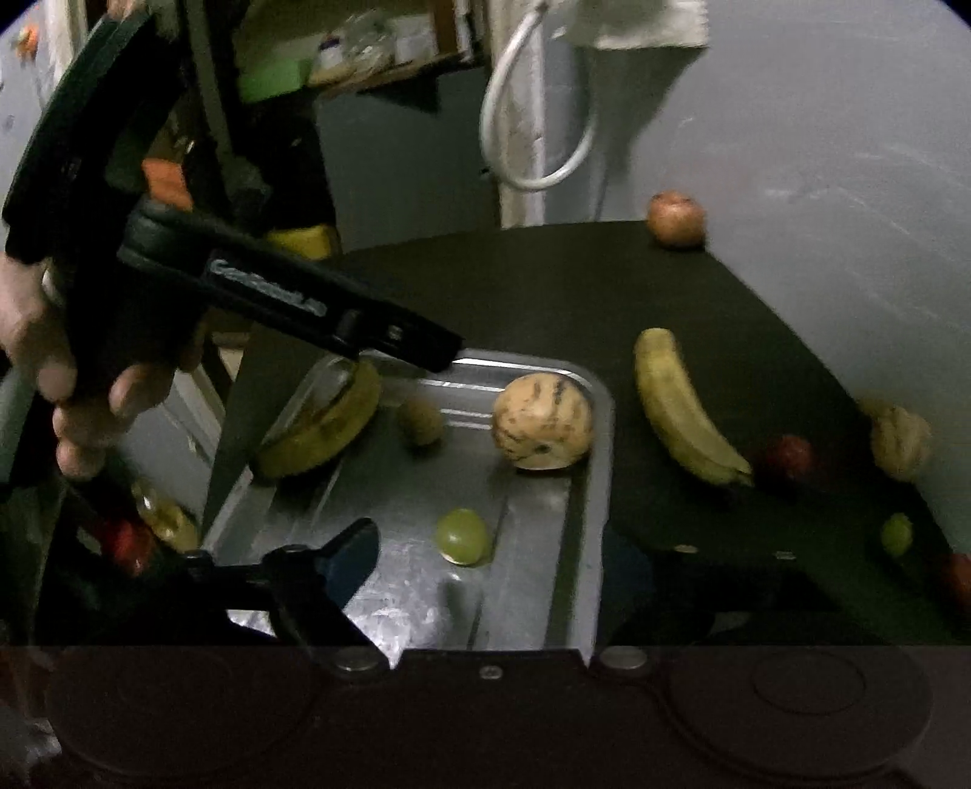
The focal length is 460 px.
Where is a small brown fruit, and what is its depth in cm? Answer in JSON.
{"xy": [420, 420], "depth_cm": 25.6}
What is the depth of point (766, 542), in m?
0.21
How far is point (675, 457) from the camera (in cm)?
23.6
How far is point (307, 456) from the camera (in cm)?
23.8
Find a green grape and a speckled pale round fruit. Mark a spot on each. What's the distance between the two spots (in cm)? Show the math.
Green grape: at (465, 536), depth ≈ 20.8 cm
Speckled pale round fruit: at (542, 422), depth ≈ 21.8 cm
Difference in the image plane ≈ 6.5 cm
Depth difference = 21.8 − 20.8 = 1.0 cm
Total distance = √(difference in the image plane² + depth difference²) = √(6.5² + 1.0²) = 6.6 cm
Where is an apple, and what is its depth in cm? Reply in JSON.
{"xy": [675, 220], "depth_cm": 40.6}
